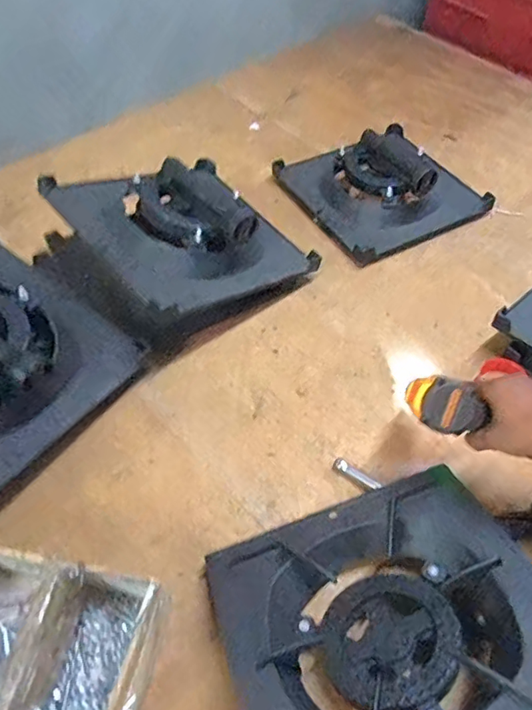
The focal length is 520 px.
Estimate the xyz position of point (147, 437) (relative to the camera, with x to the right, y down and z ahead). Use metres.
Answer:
(-0.152, 0.109, 0.689)

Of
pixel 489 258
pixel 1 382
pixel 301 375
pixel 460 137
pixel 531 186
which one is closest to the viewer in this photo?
pixel 1 382

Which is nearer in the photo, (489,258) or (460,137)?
(489,258)

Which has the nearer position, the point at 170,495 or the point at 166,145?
the point at 170,495

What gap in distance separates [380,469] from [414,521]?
11.0cm

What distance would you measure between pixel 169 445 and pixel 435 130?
2.951ft

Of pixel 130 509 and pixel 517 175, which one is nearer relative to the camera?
pixel 130 509

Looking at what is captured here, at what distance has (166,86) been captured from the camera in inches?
47.64

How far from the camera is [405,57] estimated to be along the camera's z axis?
132.6cm

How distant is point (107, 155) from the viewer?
105.3 centimetres

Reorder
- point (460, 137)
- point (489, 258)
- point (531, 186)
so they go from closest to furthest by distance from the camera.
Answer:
point (489, 258)
point (531, 186)
point (460, 137)

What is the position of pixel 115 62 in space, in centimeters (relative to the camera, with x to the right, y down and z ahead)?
(-28.7, -56.5, 112.1)

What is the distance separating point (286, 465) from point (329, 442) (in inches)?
2.58

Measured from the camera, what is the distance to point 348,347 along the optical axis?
770 millimetres

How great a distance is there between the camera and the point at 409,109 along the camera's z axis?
1.167 metres

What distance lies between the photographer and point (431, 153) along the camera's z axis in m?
1.094

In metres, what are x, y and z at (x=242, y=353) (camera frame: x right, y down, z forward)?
(-0.032, 0.001, 0.774)

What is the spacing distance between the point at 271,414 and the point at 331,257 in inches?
12.85

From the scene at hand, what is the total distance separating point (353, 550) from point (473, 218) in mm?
671

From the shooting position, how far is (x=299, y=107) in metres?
1.183

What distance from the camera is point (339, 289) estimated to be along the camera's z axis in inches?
33.43

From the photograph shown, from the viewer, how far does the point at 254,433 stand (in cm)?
68.4

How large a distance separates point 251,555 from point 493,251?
67.1cm
